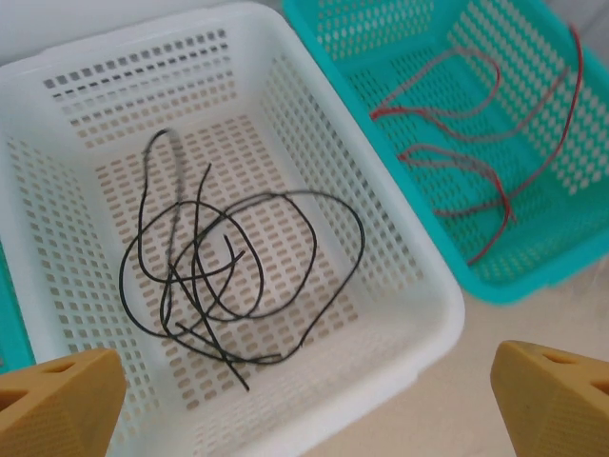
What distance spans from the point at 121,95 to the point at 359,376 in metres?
0.319

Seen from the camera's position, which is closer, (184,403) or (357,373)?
(357,373)

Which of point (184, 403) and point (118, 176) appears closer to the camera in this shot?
point (184, 403)

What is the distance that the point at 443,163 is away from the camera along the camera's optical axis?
42.1 centimetres

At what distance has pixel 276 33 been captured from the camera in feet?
1.113

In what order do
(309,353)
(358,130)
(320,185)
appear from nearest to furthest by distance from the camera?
1. (358,130)
2. (309,353)
3. (320,185)

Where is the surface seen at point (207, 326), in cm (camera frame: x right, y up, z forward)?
(-8.0, -8.6, 31.9)

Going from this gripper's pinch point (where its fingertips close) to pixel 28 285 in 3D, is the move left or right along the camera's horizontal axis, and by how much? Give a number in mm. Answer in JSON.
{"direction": "left", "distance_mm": 175}

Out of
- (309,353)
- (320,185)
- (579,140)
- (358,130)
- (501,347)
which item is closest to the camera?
(501,347)

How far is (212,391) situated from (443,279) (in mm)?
209

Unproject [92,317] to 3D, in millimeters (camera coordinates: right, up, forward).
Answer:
(-155, -68, 274)

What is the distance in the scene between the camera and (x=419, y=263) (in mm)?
275

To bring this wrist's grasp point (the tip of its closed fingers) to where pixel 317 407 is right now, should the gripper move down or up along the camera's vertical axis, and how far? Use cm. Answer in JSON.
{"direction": "down", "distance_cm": 7.9}

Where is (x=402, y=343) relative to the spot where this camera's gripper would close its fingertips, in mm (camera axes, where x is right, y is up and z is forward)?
(73, -50, 173)

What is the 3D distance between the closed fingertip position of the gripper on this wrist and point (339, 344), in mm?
252

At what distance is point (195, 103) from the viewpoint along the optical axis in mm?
388

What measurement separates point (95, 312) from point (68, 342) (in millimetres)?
44

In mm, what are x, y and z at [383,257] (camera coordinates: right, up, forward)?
(69, -26, 311)

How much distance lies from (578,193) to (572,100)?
0.100 metres

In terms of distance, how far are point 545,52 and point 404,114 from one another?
154 millimetres

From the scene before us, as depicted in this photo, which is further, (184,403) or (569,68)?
(569,68)

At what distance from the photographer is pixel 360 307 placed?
0.349 metres

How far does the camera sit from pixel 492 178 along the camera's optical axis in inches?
16.54

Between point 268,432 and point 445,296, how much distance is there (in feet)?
0.487

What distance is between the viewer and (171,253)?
0.349 metres

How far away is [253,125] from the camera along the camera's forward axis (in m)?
0.411

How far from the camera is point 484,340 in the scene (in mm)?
357
